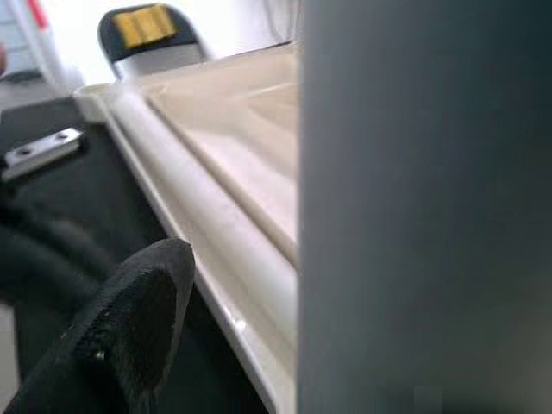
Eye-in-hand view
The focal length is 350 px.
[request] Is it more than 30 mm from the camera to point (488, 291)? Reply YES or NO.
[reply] YES.
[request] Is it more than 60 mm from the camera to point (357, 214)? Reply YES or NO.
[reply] YES.
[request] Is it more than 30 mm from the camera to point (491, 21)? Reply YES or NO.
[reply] YES.
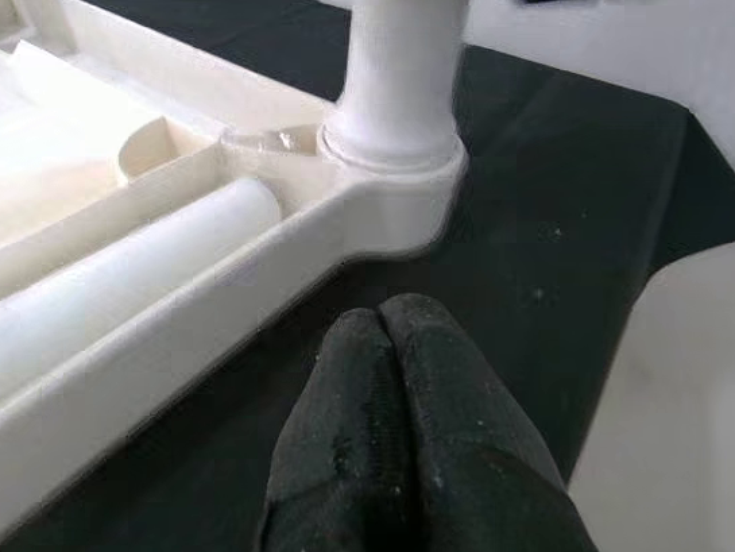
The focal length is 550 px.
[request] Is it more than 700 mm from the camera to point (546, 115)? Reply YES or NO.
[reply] NO.
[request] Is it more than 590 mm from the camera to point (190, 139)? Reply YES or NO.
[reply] NO.
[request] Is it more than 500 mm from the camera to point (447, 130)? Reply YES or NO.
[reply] NO.
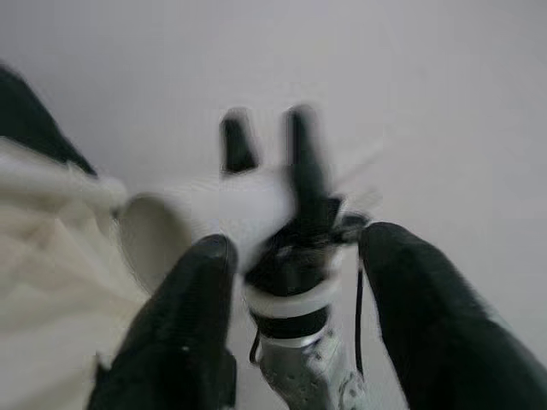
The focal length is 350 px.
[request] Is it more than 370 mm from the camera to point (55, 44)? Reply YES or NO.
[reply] YES.
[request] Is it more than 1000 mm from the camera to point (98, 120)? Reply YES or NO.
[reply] NO.
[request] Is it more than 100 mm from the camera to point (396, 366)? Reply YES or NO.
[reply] NO.
